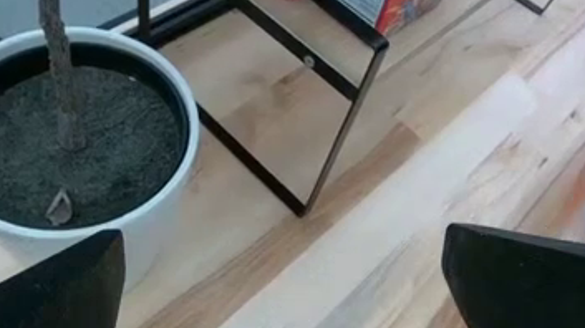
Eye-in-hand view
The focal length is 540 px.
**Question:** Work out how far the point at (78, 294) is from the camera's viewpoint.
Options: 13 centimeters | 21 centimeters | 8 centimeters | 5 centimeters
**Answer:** 8 centimeters

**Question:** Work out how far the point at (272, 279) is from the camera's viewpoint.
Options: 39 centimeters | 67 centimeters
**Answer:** 39 centimeters

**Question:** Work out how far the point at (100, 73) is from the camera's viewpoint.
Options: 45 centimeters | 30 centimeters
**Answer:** 30 centimeters

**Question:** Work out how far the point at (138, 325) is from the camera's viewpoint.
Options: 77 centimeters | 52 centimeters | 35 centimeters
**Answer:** 35 centimeters

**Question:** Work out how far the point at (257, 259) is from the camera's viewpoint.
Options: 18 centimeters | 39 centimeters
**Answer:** 39 centimeters

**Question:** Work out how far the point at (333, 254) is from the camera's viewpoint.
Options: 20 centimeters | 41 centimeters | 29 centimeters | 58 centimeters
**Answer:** 41 centimeters

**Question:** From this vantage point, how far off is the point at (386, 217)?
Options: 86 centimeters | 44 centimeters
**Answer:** 44 centimeters

